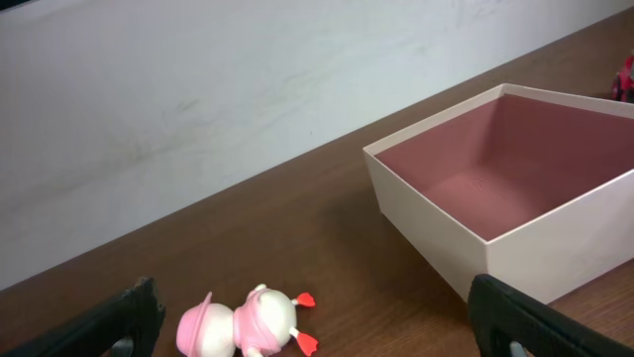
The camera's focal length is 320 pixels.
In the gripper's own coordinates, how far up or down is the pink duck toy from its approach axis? 15.8 centimetres down
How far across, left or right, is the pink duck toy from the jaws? 5.2 centimetres to the left
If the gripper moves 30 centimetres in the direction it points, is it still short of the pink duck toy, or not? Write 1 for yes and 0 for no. 0
